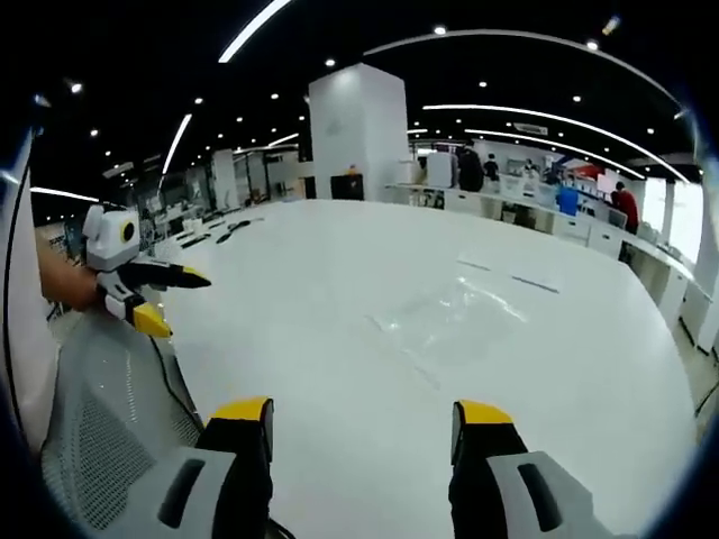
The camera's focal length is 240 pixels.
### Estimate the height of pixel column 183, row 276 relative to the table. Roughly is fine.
0.11m

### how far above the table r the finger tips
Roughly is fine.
0.10m

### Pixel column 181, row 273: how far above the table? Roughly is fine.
0.12m

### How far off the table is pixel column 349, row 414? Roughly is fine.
0.00m

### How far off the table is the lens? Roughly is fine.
0.22m

